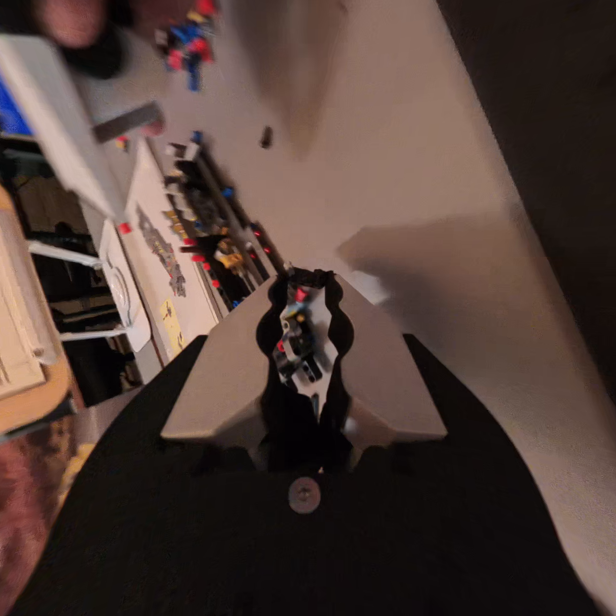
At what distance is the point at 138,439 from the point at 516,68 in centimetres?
14.8

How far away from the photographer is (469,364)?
12.6 centimetres

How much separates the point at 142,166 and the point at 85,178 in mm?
254

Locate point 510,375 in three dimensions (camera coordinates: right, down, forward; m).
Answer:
(0.088, 0.030, 0.115)

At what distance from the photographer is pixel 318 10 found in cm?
13.8

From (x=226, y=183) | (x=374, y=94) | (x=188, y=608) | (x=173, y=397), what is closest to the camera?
(x=188, y=608)

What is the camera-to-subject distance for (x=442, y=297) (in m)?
0.127

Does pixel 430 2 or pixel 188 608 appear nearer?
pixel 188 608

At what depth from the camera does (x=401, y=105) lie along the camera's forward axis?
0.121 metres

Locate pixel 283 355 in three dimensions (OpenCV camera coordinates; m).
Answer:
(-0.017, 0.034, 0.187)

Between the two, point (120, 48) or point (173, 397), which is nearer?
point (173, 397)

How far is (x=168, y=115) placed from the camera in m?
0.260

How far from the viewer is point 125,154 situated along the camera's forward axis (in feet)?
1.164

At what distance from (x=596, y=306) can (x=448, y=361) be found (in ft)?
0.197

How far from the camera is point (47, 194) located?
3009 mm

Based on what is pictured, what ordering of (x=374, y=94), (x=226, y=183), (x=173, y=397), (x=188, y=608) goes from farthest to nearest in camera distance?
(x=226, y=183) → (x=374, y=94) → (x=173, y=397) → (x=188, y=608)

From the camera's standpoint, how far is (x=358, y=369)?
8.2cm

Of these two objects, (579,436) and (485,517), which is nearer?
(485,517)

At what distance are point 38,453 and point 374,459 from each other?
16.80 inches

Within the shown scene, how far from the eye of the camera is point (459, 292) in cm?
12.2

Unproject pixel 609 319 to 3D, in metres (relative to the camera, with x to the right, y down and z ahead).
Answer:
(0.091, 0.004, 0.080)

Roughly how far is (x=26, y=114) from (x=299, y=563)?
0.169 meters
